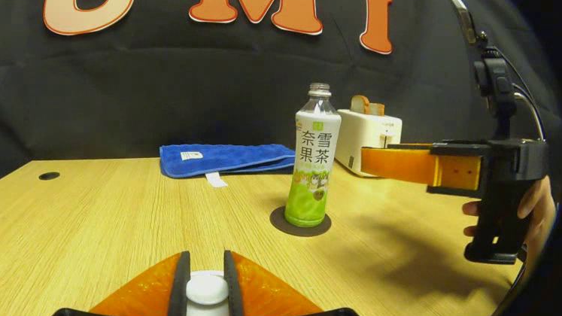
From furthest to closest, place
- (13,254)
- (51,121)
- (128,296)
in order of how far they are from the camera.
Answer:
(51,121), (13,254), (128,296)

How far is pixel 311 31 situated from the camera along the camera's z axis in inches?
22.31

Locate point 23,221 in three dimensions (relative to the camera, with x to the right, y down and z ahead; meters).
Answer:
(-0.381, 0.123, 0.197)

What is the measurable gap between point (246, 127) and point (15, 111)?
0.668m

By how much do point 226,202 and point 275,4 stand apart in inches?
22.14

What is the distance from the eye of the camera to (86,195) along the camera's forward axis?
34.1 cm

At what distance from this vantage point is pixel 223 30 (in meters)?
0.511

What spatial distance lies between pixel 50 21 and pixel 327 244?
822 mm

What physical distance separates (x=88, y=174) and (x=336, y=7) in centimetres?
83.7

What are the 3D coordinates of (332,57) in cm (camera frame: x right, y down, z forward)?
(16.0, -30.3, 60.6)

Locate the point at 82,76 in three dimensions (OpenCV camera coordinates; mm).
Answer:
(-479, -244, 418)

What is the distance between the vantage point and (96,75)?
0.437 metres

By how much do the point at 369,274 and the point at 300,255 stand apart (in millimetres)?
98

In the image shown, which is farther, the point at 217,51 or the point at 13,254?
the point at 217,51

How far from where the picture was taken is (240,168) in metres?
0.564

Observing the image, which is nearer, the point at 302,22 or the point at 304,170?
the point at 304,170

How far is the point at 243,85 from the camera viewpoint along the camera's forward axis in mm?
587

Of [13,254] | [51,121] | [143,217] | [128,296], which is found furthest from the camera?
[51,121]

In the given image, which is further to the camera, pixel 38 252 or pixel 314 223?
pixel 314 223

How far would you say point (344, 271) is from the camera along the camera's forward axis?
26.0 cm

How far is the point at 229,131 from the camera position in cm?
62.8

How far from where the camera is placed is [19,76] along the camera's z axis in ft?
0.988

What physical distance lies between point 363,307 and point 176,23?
2.283ft
